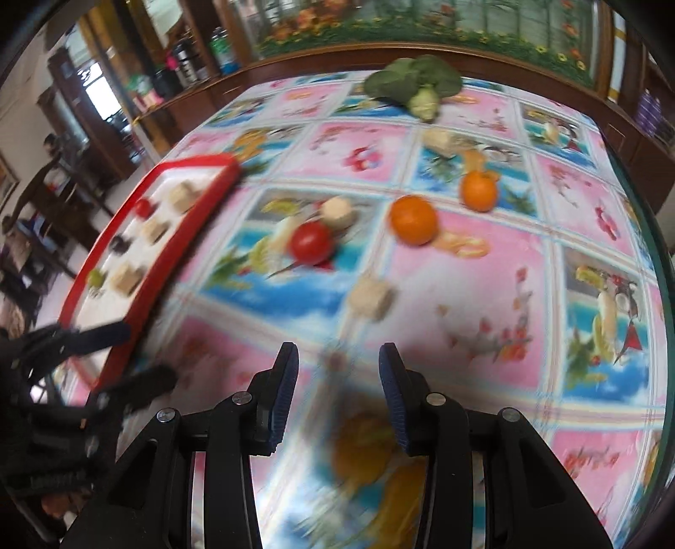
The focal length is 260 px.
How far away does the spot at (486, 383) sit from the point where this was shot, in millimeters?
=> 125 millimeters
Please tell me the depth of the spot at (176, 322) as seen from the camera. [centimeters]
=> 18.8 centimeters
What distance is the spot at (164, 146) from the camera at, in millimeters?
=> 1555 millimeters
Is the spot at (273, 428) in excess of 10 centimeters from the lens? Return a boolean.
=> False
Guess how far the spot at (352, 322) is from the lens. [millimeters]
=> 162 millimeters
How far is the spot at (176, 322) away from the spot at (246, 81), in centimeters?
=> 144.5 centimeters
